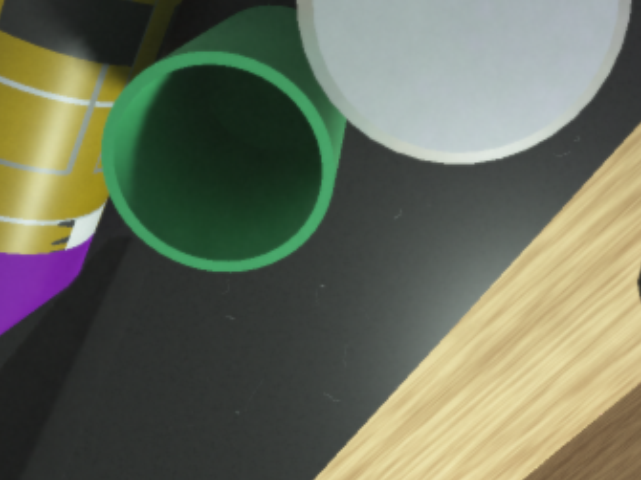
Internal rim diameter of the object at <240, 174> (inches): 2
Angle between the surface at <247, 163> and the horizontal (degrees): 90
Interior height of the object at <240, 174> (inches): 4
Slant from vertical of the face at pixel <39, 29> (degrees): 77
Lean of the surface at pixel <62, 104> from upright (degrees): 56
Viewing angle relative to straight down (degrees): 25
